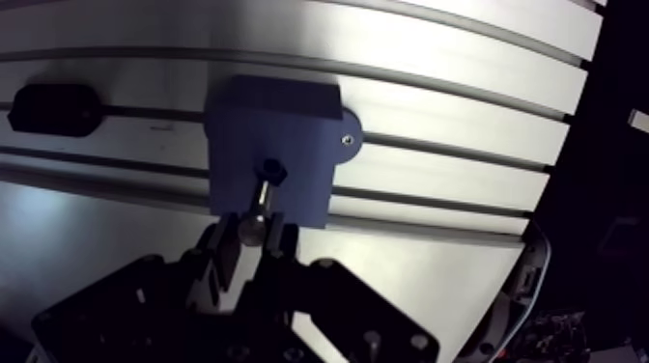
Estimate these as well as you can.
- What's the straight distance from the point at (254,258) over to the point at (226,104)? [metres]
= 0.175
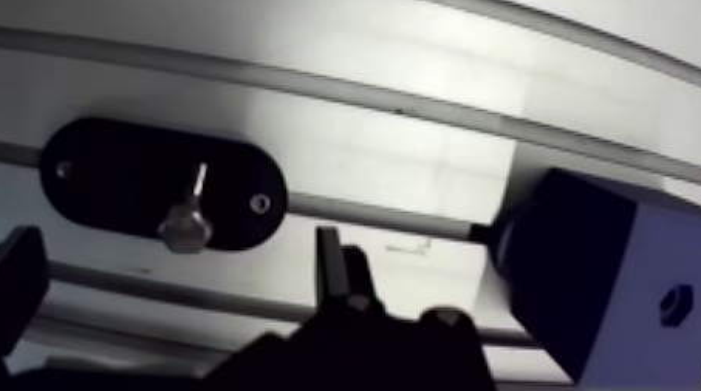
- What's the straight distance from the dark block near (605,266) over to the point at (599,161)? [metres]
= 0.077
